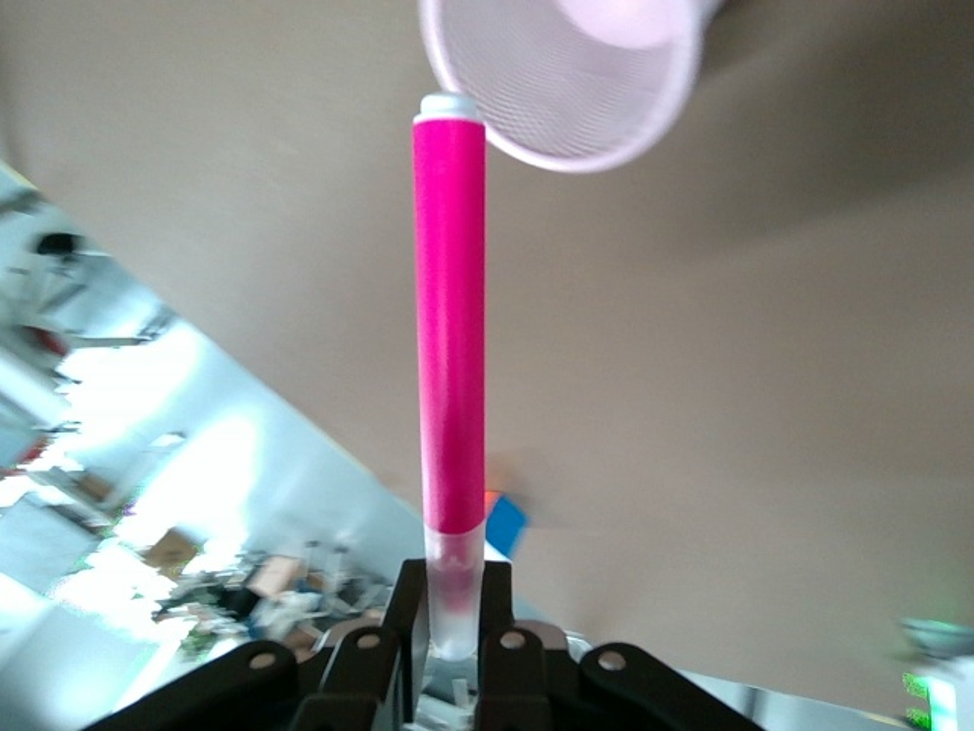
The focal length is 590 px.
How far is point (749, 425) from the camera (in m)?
0.415
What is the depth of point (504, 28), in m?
0.227
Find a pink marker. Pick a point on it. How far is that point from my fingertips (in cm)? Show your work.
Where the fingertips would meet: pixel (454, 595), depth ≈ 16.4 cm
Pink marker: pixel (452, 337), depth ≈ 11.6 cm
Forward = object depth - fingertip depth = 11.6 - 16.4 = -4.8 cm
Right of the fingertips ≈ 0.3 cm
Down from the fingertips ≈ -6.9 cm
Total distance = √(forward² + right² + down²) = √((-4.8)² + 0.3² + (-6.9)²) = 8.4 cm
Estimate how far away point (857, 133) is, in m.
0.249
